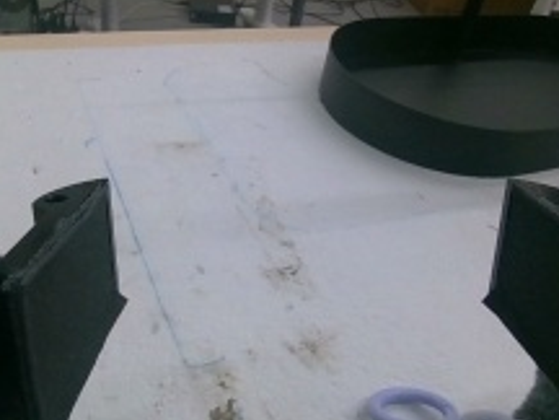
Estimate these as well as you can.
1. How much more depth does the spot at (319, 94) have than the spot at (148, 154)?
Roughly 81 millimeters farther from the camera.
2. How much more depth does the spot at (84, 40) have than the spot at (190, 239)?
Roughly 148 millimeters farther from the camera.
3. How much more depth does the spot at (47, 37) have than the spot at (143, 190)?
Roughly 129 millimeters farther from the camera.
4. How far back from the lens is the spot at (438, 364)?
The spot at (438, 364) sits about 204 millimeters away.
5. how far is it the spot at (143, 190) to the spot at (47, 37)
Straight line: 198 millimeters.
